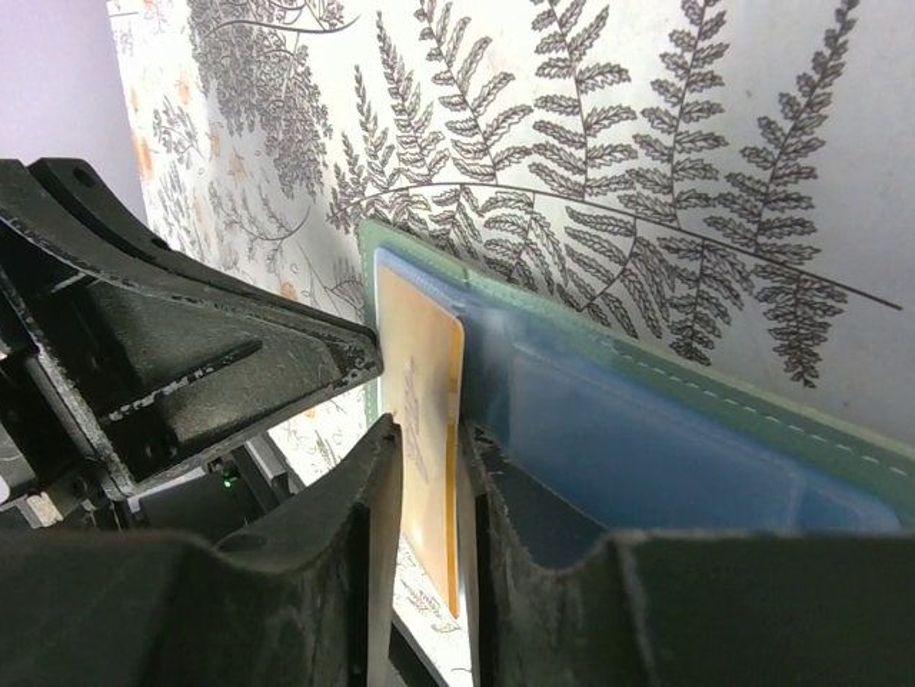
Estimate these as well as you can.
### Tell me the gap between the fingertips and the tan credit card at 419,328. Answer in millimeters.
The Euclidean distance from the gripper fingertips to the tan credit card at 419,328 is 27 mm.

